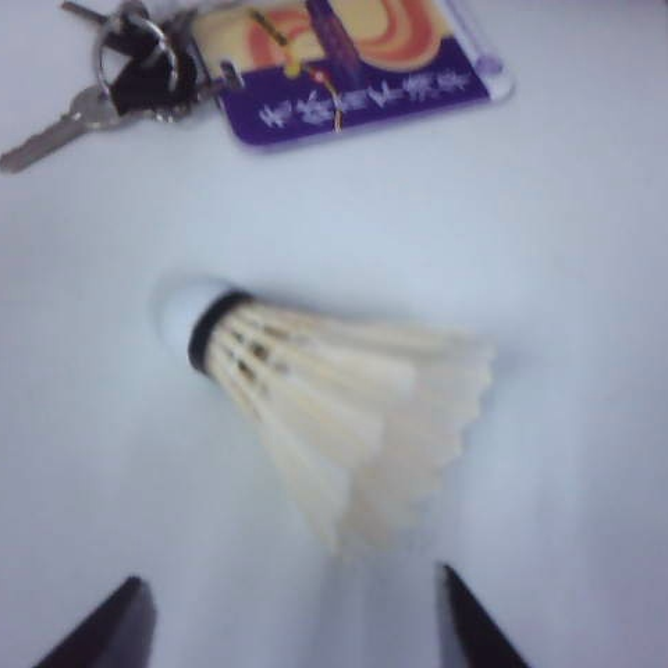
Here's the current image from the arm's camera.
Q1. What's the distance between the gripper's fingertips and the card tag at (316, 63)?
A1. 0.196 m

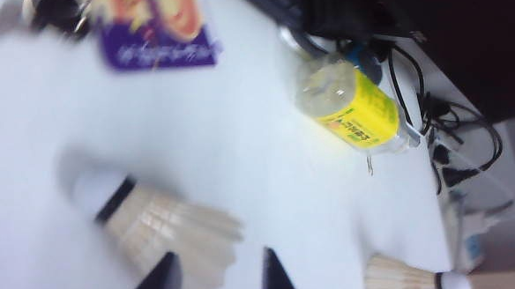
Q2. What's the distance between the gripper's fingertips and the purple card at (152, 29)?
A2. 0.211 m

